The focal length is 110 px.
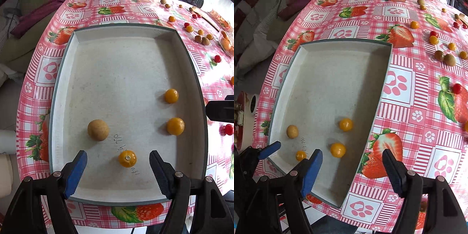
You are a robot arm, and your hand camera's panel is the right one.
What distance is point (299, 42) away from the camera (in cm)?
24.6

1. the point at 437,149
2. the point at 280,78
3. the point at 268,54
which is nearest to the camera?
the point at 437,149

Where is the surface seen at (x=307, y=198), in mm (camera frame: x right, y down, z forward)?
(-104, 192, 196)

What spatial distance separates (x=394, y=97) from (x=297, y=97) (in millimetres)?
200

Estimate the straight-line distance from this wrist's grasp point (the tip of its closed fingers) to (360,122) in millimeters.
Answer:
63

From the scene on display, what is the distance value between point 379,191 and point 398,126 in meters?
0.120

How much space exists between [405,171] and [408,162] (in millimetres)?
100

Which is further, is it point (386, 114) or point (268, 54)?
point (268, 54)

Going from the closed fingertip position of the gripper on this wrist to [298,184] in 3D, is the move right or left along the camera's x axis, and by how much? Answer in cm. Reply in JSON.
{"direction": "left", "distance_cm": 4.1}

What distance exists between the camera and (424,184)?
0.059 metres

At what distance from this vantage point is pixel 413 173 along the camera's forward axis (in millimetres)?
67

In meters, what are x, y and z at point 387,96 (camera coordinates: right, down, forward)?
(0.060, -0.034, 0.174)

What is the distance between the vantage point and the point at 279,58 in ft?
0.732

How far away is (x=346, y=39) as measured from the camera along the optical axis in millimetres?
171

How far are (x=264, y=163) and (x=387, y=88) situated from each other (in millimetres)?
368

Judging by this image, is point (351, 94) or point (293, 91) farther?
point (293, 91)

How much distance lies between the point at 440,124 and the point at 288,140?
30.9 centimetres

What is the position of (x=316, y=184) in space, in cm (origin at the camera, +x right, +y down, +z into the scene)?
(-7.2, 13.7, 19.0)

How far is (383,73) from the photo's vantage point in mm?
176

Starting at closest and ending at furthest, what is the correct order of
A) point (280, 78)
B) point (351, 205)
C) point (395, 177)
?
point (395, 177), point (351, 205), point (280, 78)

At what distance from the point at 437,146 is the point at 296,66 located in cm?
33.5

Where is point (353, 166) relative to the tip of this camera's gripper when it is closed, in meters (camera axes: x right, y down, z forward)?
(0.001, 0.040, 0.048)

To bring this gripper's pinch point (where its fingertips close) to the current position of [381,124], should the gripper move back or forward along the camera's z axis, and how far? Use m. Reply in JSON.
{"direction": "forward", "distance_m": 0.046}

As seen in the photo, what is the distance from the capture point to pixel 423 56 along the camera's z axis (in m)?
0.159

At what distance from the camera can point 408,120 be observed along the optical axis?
6.33 inches

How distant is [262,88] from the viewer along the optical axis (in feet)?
0.662

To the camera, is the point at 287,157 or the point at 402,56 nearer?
the point at 402,56
